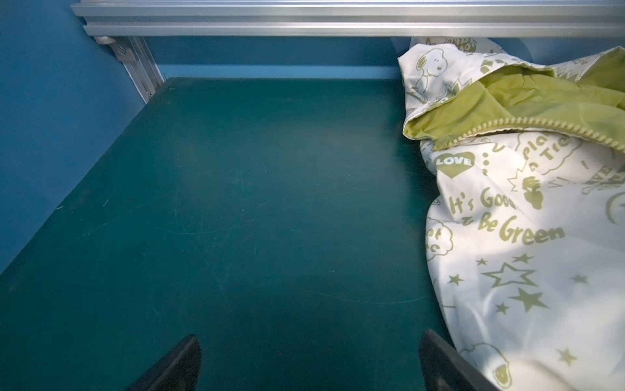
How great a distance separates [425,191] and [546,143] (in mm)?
102

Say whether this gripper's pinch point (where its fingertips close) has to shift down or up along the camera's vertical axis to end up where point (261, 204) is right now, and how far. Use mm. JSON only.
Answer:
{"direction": "up", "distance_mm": 58}

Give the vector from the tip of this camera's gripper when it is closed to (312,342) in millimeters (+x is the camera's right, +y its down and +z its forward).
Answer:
(3, 27, 47)

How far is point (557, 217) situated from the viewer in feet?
0.502

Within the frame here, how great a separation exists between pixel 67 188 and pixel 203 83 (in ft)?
0.704

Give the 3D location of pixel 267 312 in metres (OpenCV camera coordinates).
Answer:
(-0.028, 0.065, 0.152)

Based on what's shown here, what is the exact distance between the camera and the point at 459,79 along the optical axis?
0.232 metres

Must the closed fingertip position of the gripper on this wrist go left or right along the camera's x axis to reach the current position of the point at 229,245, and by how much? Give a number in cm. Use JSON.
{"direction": "left", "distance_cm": 6.5}

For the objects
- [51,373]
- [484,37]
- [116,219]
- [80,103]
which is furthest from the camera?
[484,37]

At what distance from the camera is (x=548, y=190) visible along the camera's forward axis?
6.58 inches

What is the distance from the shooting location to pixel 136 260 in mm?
177

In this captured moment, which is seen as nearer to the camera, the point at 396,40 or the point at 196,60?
the point at 396,40

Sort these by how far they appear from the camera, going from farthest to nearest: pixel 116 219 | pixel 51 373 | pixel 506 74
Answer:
pixel 506 74 > pixel 116 219 > pixel 51 373

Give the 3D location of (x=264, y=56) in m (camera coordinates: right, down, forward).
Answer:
(-0.071, -0.230, 0.347)

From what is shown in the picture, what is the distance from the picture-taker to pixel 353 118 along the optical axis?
28.2 cm

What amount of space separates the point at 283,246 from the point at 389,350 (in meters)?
0.100

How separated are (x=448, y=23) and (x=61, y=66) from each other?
0.481 m

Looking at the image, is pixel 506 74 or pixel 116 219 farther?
pixel 506 74

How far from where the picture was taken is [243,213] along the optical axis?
0.201 metres

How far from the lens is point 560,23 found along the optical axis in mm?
269

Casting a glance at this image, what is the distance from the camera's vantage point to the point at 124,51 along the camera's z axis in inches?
12.77

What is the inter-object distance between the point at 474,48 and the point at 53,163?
0.536 metres

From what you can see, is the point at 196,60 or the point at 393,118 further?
the point at 196,60

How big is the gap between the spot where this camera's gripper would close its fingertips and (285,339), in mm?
57

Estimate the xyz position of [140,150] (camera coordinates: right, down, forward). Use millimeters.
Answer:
(-195, -67, 254)

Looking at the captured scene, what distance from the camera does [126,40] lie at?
31.6 cm

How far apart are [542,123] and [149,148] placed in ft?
1.295
